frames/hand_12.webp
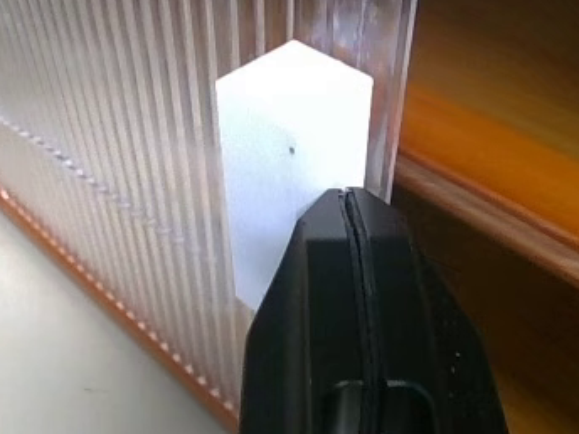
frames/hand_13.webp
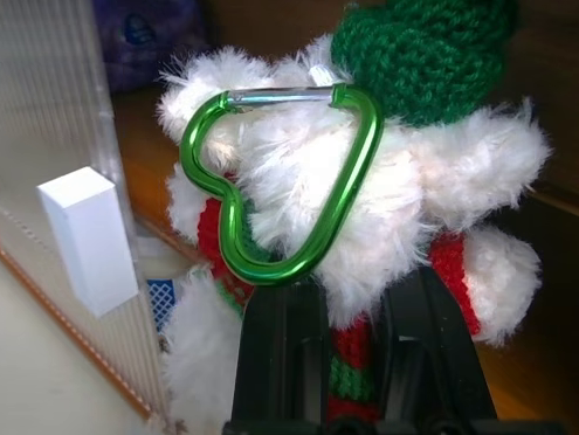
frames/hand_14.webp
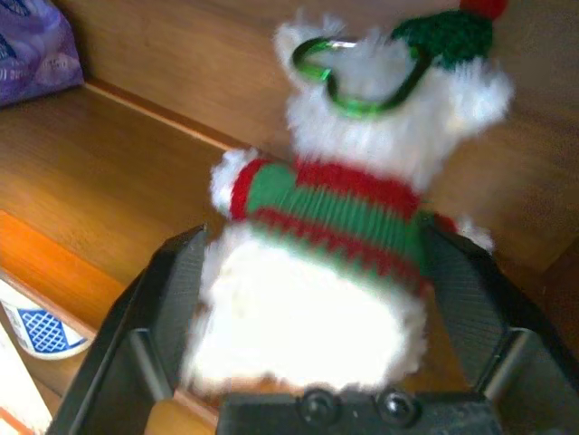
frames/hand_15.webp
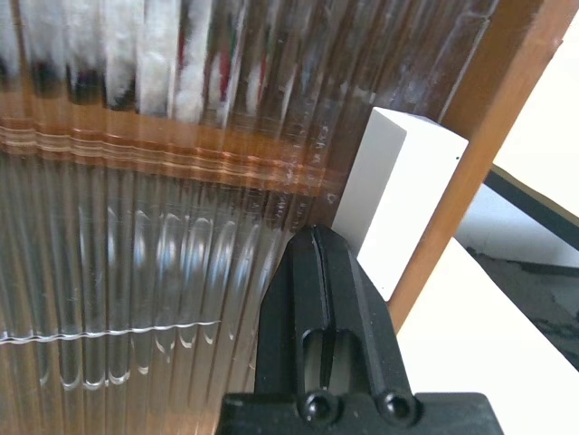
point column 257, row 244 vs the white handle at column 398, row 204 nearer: the white handle at column 398, row 204
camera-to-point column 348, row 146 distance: 0.093 meters
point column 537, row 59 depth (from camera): 0.086 meters
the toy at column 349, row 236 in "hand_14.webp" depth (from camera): 0.113 meters
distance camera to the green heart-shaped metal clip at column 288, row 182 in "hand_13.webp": 0.085 meters
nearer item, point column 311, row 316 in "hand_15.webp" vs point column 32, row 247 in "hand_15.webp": point column 311, row 316 in "hand_15.webp"
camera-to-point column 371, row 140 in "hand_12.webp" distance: 0.108 meters
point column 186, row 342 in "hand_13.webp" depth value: 0.138 meters
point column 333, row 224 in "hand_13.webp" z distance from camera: 0.080 meters
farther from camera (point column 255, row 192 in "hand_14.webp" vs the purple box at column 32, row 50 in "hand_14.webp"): the purple box at column 32, row 50 in "hand_14.webp"
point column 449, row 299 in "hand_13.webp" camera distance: 0.083 meters
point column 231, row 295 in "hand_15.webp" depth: 0.118 meters
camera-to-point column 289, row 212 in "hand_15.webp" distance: 0.106 meters
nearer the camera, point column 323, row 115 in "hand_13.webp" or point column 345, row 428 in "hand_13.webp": point column 345, row 428 in "hand_13.webp"
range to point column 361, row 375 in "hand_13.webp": 0.089 meters
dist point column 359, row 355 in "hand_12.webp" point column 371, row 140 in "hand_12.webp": 0.045 meters
